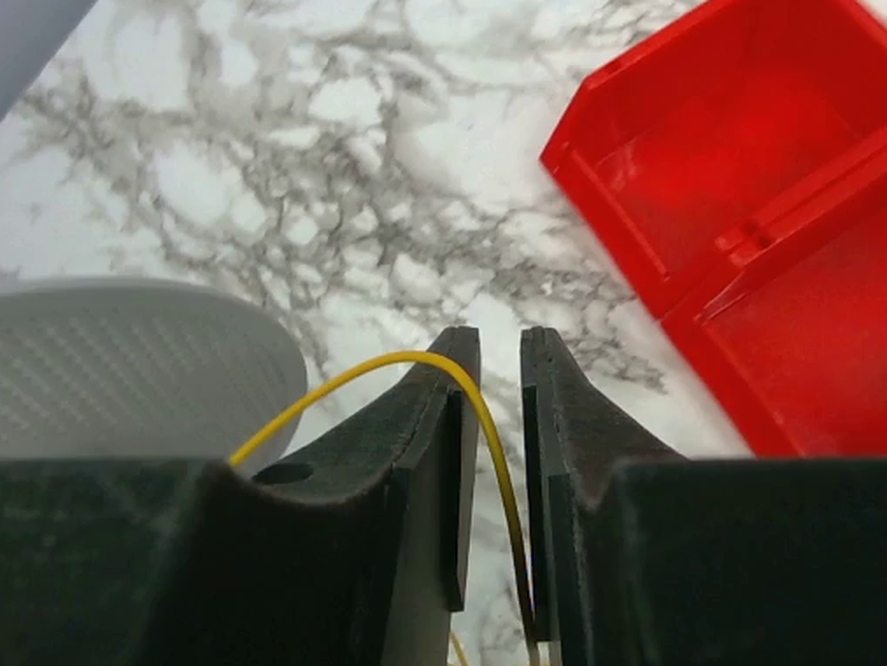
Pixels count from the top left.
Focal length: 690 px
gripper to the white perforated spool: go left or go right?
left
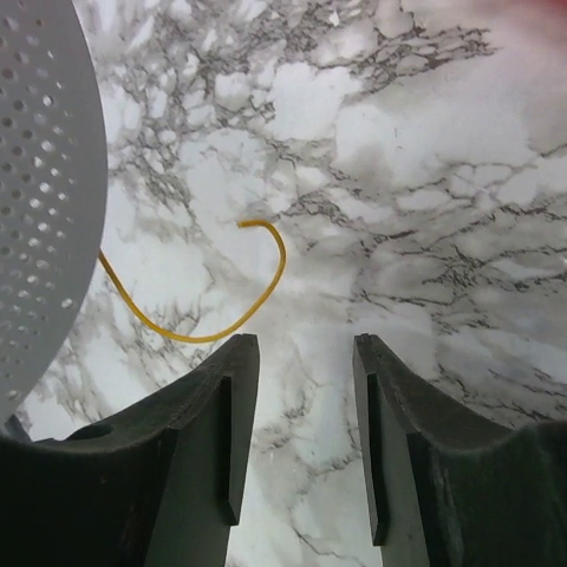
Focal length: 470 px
gripper to the grey spool: go left or go right?
left
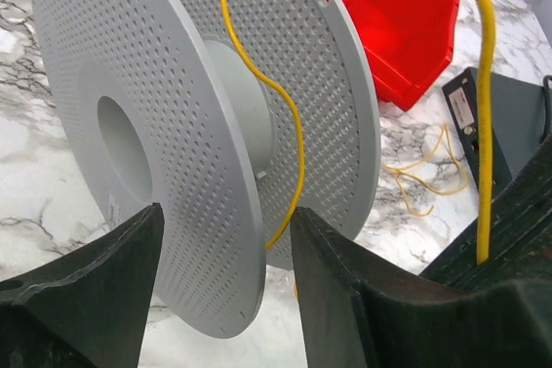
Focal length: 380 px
gripper to the perforated spool disc at pixel [294, 25]: go left or go right?
right
